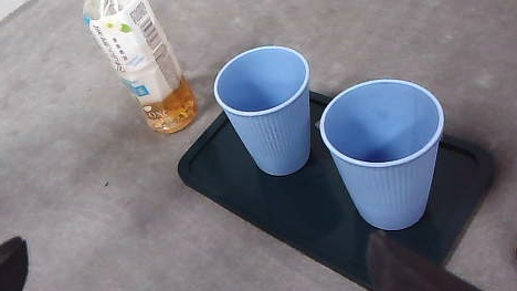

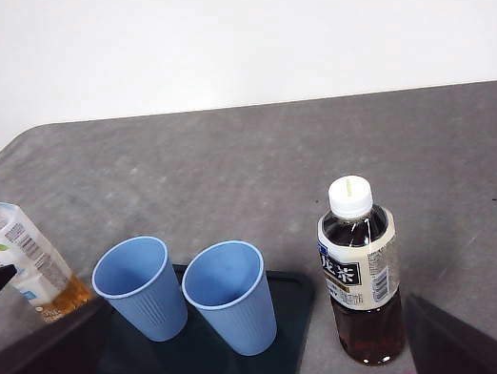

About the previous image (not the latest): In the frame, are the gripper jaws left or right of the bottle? Right.
